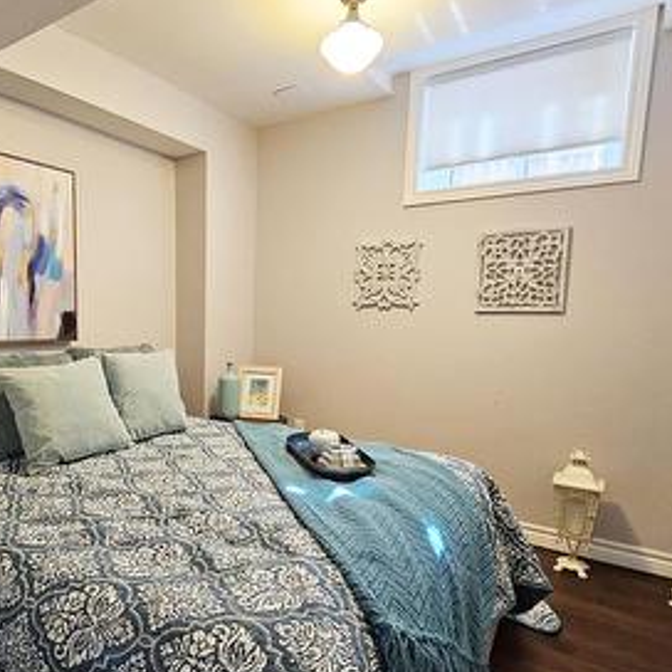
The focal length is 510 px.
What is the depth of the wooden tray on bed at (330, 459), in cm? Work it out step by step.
Opposite edges: (286, 451), (375, 462)
Actual size ≈ 33.8 cm
Size in the image = sqrt((375 - 286)^2 + (462 - 451)^2) = 90 px
Distance from the camera = focal length * actual size / size in the image = 510 * 33.8 / 90 = 191.5 cm
